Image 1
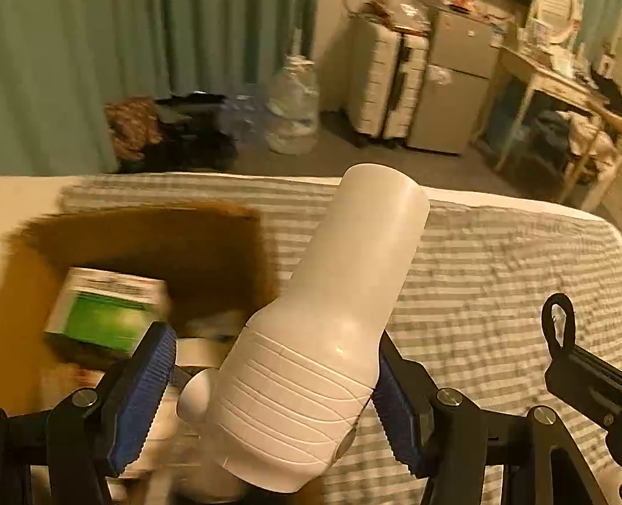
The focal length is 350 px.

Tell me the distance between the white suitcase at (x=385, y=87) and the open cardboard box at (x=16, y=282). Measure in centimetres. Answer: 166.7 centimetres
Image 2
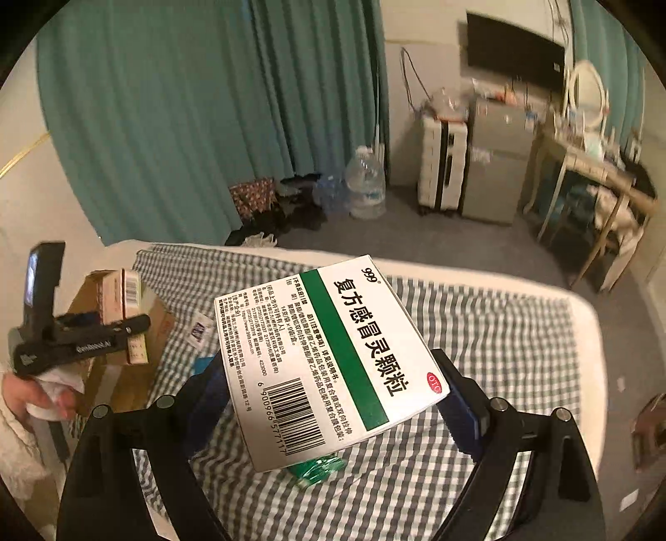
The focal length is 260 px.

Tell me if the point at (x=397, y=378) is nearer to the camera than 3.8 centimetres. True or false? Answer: False
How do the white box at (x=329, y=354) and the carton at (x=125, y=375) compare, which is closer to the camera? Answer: The white box
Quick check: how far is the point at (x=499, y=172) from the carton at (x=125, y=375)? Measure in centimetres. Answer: 180.8 centimetres
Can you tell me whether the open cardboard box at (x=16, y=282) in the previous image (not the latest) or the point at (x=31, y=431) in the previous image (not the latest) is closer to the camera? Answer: The point at (x=31, y=431) in the previous image (not the latest)
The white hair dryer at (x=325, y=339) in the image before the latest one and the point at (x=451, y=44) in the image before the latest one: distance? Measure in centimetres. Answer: 177.8 centimetres
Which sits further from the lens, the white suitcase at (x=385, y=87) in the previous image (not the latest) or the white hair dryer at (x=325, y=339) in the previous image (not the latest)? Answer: The white suitcase
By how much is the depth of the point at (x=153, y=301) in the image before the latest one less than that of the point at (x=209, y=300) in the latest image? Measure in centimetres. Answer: 19.8 centimetres
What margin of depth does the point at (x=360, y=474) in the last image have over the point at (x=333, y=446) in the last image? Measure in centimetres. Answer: 19.2 centimetres
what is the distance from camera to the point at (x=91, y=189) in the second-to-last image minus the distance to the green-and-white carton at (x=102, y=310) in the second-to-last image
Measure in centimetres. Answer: 16.7 centimetres
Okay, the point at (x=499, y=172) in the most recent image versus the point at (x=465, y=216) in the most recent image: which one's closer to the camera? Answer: The point at (x=499, y=172) in the most recent image
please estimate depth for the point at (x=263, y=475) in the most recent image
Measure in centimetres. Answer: 26.9 centimetres
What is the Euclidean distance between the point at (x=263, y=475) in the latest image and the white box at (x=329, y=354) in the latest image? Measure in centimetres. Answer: 31.3 centimetres
